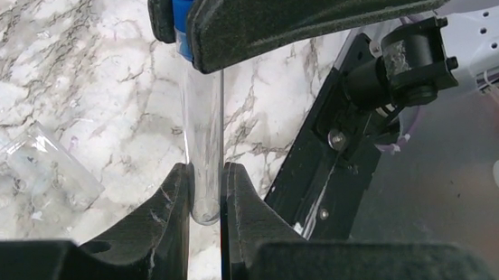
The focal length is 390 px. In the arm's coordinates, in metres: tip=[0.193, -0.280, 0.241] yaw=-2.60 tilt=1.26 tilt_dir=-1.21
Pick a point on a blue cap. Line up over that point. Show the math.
Blue cap: pixel (185, 3)
Where the gripper would land: (90, 221)
Offset right in the image ≈ -0.036 m (measured parallel to the ground, though from here the point appears right of the landing spot)
Offset up in the image ≈ 0.025 m
Image right, in the arm's axes = (cos(yaw), sin(yaw)) = (cos(-2.60), sin(-2.60)) = (-0.857, -0.516)
Image up, in the arm's axes = (-sin(yaw), cos(yaw)) = (0.516, -0.857)
Move = offset right × image right + offset up × image up = -0.036 × (-0.857, -0.516) + 0.025 × (0.516, -0.857) = (0.044, -0.003) m
Goal = tip + move = (0.193, -0.280) + (0.044, -0.003) = (0.237, -0.283) m
Distance to move = √(0.044² + (-0.003)²) = 0.044 m
Lined up before the move (within 0.02 m)? 0.044 ≥ 0.02, so no
